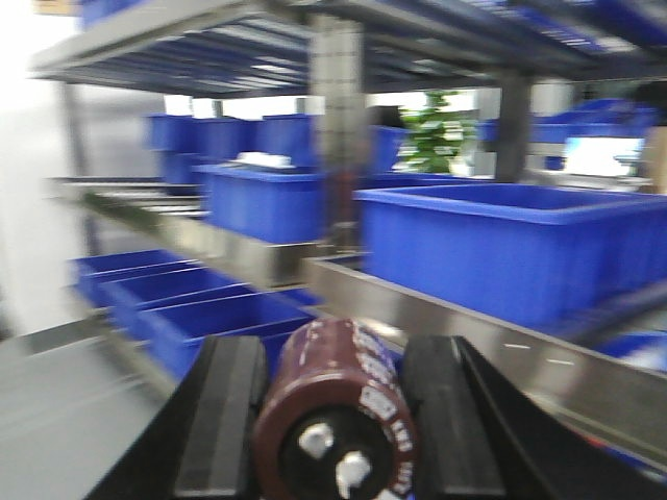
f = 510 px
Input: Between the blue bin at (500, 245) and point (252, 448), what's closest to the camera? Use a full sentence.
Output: Of the blue bin at (500, 245) and point (252, 448), the lower depth value goes to point (252, 448).
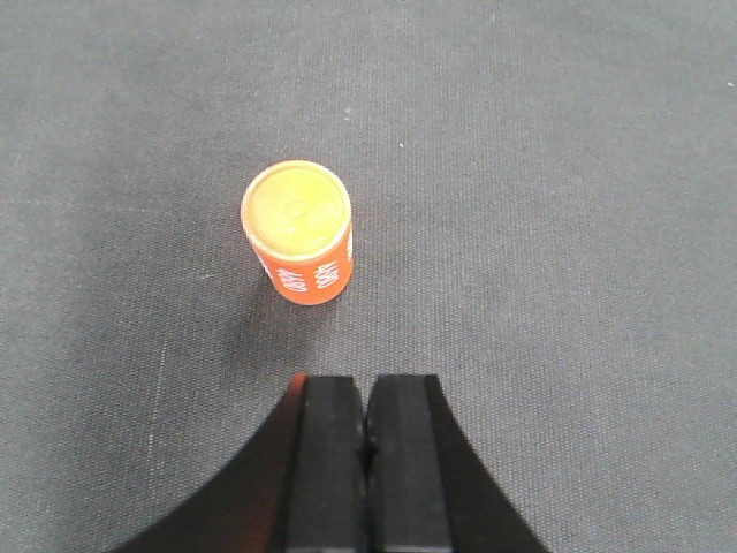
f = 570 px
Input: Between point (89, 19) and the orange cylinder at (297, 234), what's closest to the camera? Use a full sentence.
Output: Of point (89, 19) and the orange cylinder at (297, 234), the lower depth value goes to the orange cylinder at (297, 234).
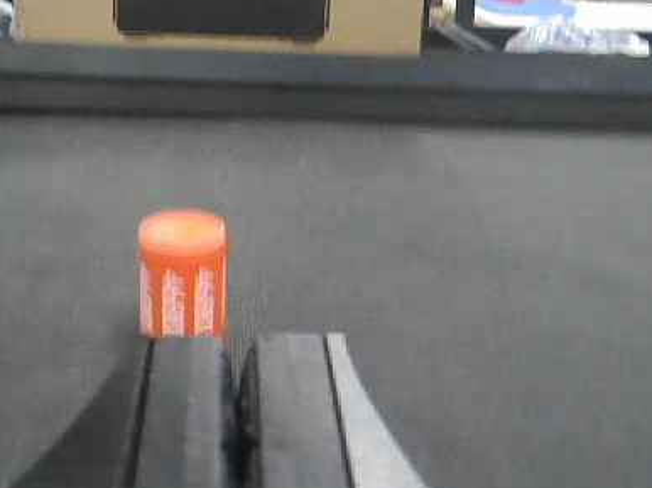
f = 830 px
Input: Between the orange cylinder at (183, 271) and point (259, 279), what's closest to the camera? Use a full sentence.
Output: Of the orange cylinder at (183, 271) and point (259, 279), the lower depth value goes to the orange cylinder at (183, 271).
